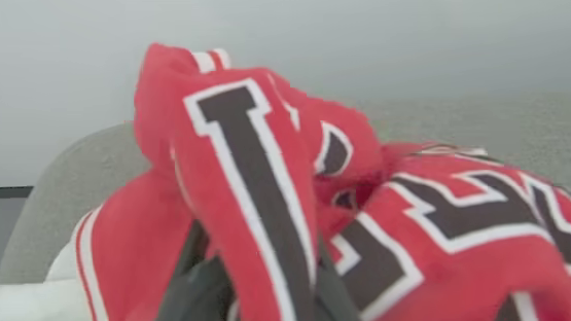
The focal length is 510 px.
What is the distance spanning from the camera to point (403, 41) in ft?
1.537

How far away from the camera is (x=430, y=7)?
1.430ft

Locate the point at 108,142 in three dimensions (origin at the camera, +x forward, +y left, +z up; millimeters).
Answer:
(410, 146, 15)

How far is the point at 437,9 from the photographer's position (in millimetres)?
437

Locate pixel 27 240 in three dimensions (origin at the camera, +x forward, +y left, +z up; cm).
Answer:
(35.6, 18.4, -5.7)

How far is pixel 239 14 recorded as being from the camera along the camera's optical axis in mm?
455

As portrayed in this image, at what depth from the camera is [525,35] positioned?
0.455m

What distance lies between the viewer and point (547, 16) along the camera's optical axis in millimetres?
436

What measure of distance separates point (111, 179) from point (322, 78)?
235 millimetres

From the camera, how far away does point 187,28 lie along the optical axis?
18.55 inches

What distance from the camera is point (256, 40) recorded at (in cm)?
47.9

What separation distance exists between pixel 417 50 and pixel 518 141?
14.1 centimetres

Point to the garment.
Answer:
(474, 272)
